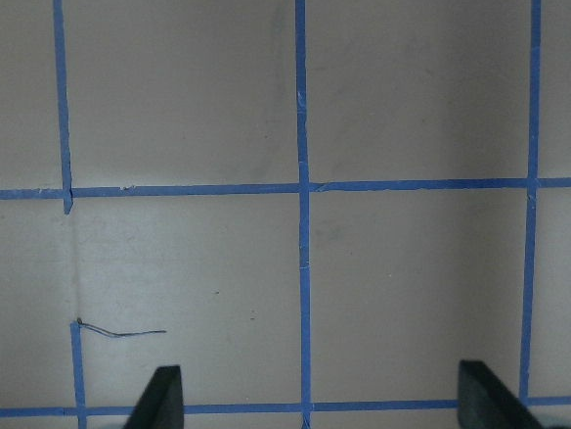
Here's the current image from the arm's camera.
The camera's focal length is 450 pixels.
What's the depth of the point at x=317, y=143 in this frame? 46.7 cm
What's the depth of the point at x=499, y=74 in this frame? 45.9 cm
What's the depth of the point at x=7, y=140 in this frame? 46.5 cm
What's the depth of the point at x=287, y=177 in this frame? 47.1 cm
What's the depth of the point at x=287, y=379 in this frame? 49.6 cm
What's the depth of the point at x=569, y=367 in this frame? 49.5 cm
